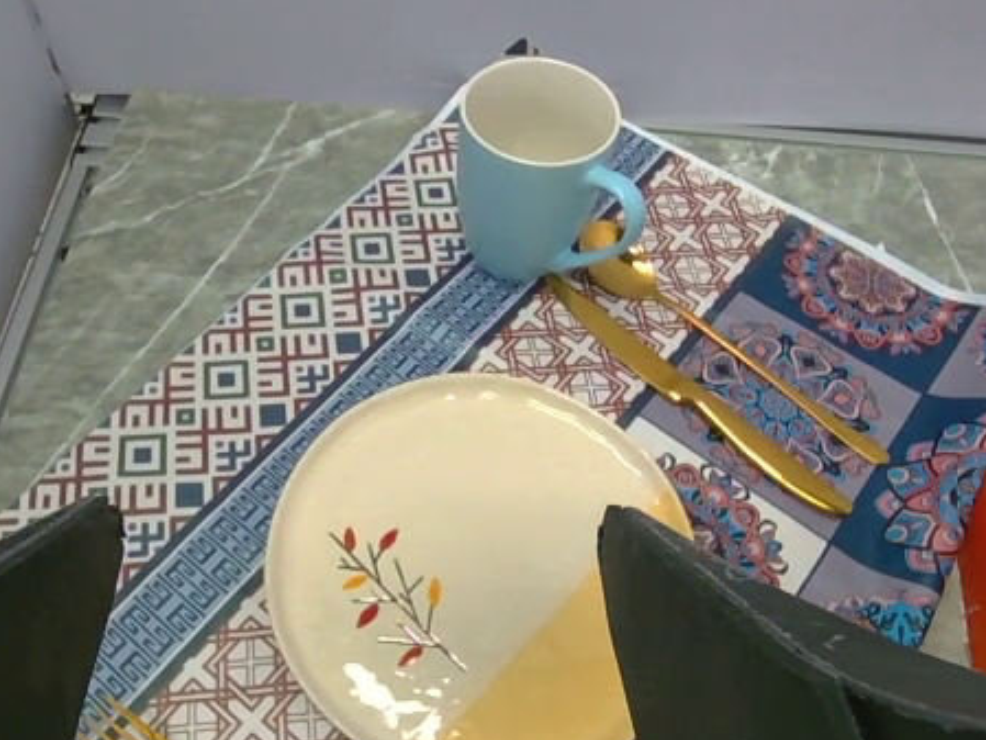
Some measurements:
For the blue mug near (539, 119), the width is 0.08 meters.
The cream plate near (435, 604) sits 0.41 meters from the camera.
